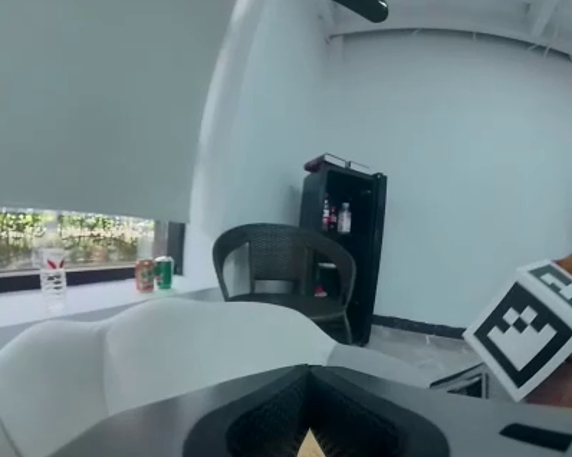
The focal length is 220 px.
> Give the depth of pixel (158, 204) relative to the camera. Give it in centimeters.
around 88.4cm
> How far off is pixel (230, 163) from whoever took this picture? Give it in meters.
around 0.940m
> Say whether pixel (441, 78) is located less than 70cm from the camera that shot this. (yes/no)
no
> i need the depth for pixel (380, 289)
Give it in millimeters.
around 1558mm
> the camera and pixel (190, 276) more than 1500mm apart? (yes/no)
no
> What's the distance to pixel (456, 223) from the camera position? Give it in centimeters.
around 135.3cm
